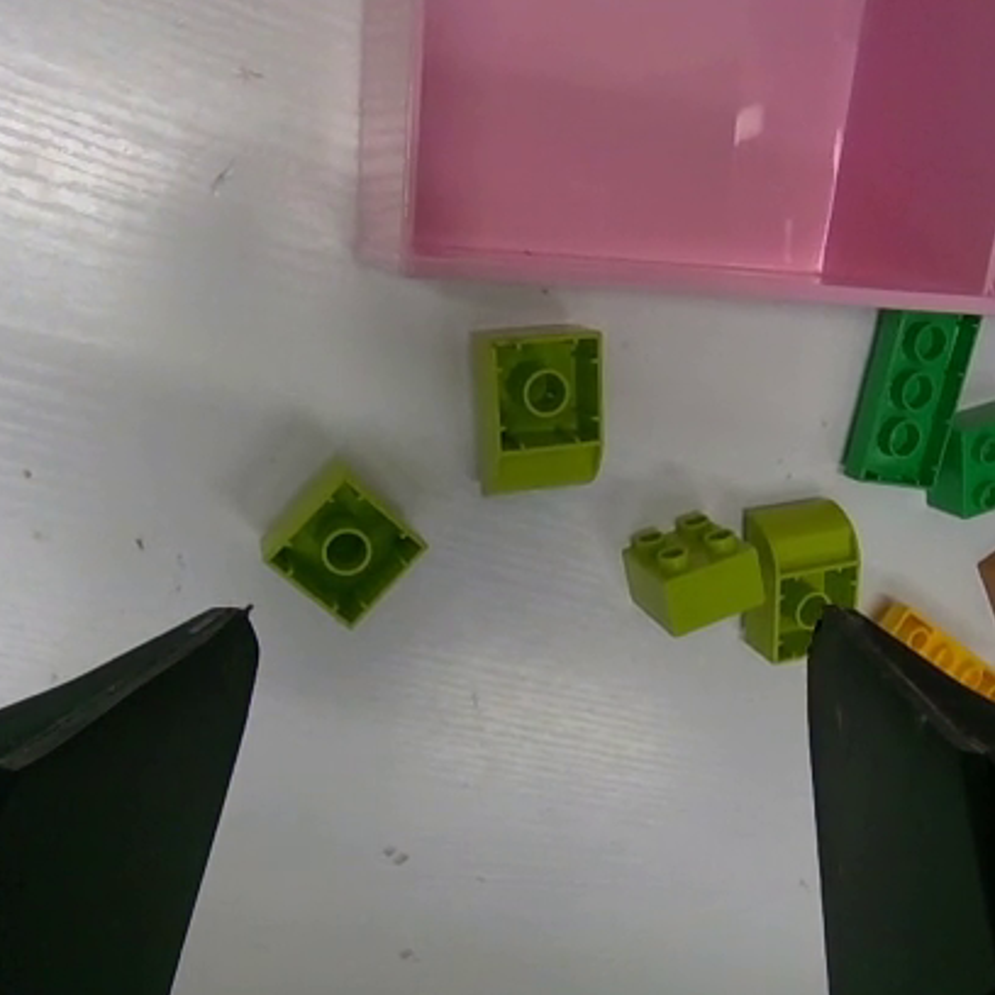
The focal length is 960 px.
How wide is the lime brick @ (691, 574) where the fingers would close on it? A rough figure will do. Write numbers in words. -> four centimetres
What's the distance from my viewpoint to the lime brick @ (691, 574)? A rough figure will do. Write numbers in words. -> twenty-eight centimetres
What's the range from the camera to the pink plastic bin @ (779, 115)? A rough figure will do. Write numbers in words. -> twenty-eight centimetres
